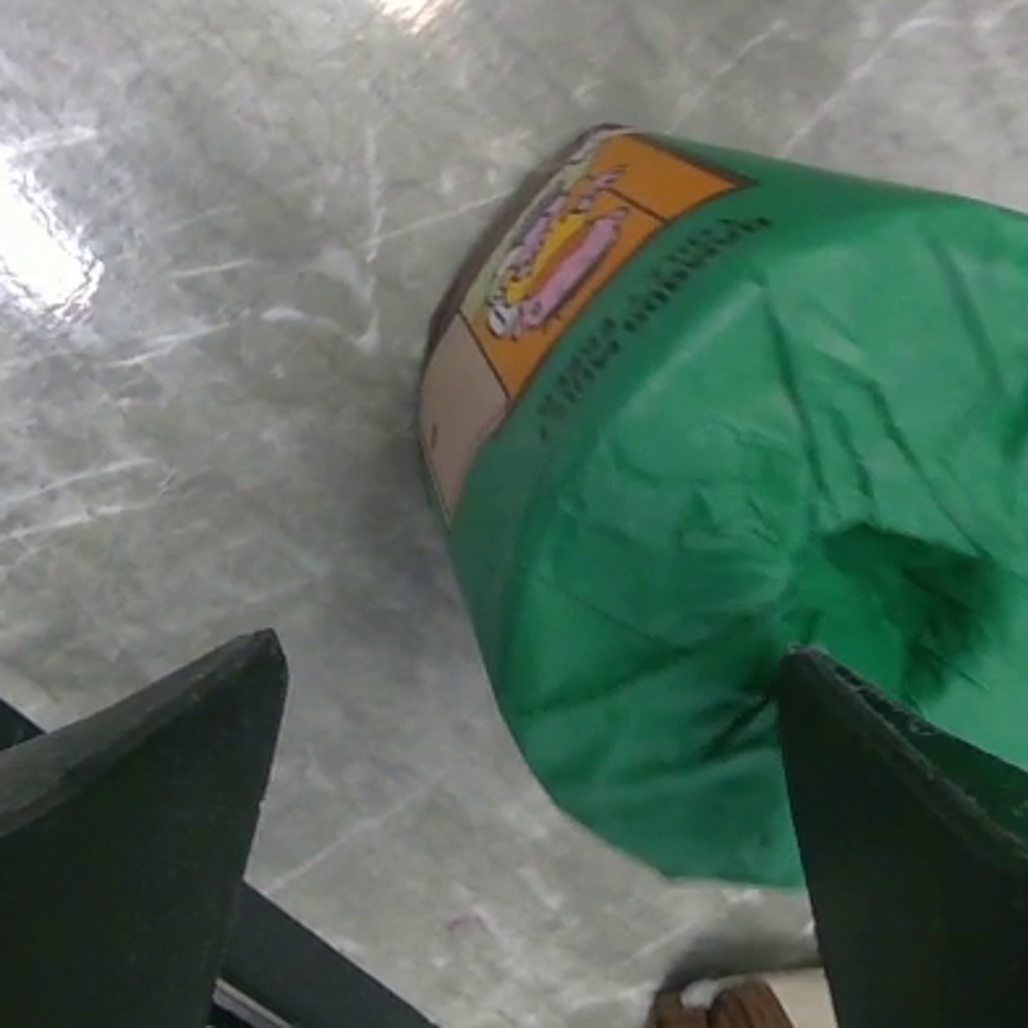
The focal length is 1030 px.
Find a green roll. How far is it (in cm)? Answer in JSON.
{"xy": [754, 409], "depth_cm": 12.9}
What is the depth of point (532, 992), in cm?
31.8
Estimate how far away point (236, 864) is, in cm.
13.0
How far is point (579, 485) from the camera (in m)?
0.13
